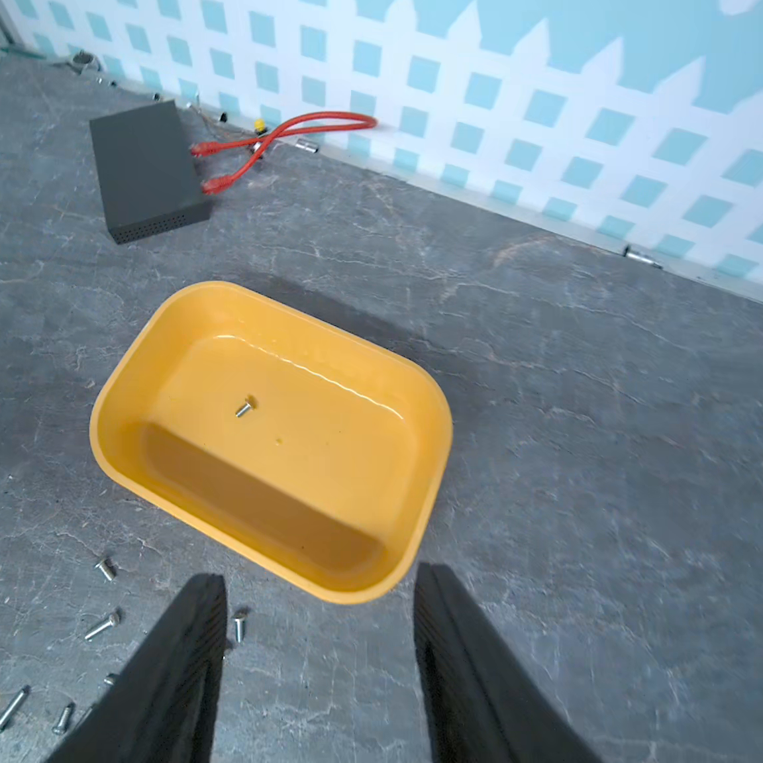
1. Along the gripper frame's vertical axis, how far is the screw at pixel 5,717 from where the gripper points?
248 millimetres down.
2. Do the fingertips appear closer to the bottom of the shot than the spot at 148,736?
Nope.
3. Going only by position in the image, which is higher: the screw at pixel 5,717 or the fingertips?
The fingertips.
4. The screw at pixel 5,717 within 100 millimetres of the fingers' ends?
Nope.
